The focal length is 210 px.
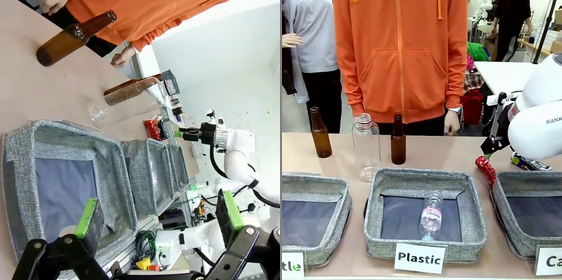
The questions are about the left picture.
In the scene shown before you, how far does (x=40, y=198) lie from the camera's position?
31.7 cm

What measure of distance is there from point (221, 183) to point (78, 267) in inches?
89.42

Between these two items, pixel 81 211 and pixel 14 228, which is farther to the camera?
pixel 81 211

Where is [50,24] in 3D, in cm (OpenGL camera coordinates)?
(-23.5, 31.6, -48.0)

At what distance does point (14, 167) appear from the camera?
25.3 centimetres

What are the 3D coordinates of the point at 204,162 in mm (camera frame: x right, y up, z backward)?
(1004, -352, -3174)

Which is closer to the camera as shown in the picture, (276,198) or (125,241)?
(125,241)

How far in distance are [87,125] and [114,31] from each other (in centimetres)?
47.7

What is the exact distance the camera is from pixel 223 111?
3.224m

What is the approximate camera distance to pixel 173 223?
2356mm

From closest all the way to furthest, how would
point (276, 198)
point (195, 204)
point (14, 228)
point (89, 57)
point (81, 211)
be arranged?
point (14, 228), point (81, 211), point (89, 57), point (276, 198), point (195, 204)

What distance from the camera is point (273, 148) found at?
2.879m

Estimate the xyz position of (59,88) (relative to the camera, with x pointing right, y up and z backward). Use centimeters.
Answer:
(-18.5, 12.1, -45.8)

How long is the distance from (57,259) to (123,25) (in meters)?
0.839

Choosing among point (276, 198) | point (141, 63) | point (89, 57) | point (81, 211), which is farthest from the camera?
point (141, 63)

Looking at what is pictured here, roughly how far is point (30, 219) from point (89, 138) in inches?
8.56

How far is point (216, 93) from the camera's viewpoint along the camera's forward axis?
129.09 inches

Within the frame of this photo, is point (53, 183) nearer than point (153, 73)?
Yes

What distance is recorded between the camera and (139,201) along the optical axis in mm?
547

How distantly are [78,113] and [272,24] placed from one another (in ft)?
8.702

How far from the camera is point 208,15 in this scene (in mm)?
1902

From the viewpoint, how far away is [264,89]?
2.967 m

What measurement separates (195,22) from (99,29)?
2049 millimetres
